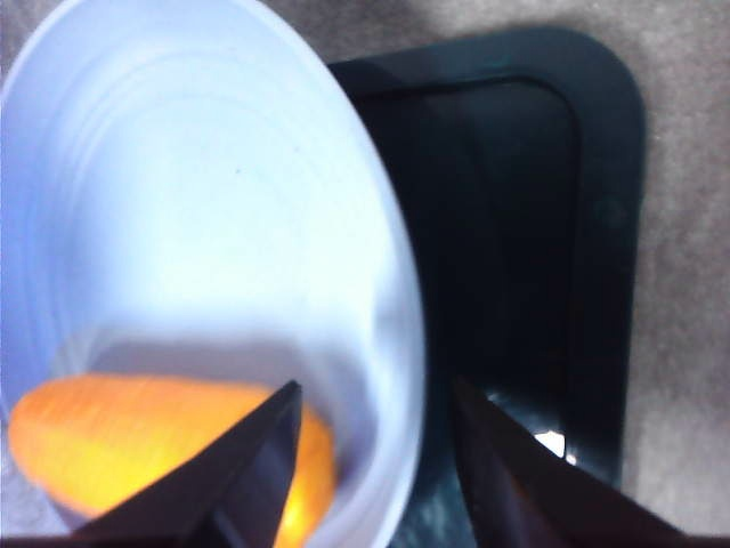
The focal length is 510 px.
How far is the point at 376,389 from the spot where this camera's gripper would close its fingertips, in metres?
0.02

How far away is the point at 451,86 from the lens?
12.9 cm

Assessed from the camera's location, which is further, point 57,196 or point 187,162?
point 57,196

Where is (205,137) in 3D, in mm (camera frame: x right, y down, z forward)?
(-55, -44, 169)

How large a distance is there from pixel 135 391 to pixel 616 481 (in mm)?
128

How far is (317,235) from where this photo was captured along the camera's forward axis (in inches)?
5.93

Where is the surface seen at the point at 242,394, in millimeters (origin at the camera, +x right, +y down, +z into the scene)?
(-34, 32, 134)

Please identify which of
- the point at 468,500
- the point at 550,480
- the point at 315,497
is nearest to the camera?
the point at 550,480

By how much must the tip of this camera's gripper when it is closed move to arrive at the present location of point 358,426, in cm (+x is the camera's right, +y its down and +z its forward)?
(-0.5, 1.4, 2.4)

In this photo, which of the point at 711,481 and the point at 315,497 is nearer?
the point at 711,481

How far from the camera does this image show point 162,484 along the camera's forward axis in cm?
7.6

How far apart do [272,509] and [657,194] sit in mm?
102

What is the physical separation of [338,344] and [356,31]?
89mm

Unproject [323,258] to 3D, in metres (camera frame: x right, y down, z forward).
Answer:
(-0.015, -0.004, 0.151)

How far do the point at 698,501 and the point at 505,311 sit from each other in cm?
5.9

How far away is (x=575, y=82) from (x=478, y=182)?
3.0 centimetres

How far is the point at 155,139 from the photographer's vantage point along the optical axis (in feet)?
0.59

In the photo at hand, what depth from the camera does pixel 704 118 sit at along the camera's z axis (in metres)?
0.11

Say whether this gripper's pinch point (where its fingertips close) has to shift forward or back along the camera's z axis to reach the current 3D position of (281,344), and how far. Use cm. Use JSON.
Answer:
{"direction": "forward", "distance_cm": 3.9}

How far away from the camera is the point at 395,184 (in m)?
0.14

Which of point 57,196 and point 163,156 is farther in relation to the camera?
point 57,196

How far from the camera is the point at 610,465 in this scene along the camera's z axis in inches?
4.65

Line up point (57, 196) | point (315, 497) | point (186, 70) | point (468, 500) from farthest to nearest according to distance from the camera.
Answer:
point (57, 196)
point (186, 70)
point (315, 497)
point (468, 500)

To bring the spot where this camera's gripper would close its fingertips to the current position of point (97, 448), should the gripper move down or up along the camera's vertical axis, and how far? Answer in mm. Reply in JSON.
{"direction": "down", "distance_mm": 19}

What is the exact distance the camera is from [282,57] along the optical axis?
14.2cm

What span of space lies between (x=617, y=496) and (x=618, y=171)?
2.63 inches

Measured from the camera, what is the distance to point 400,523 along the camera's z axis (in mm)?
151
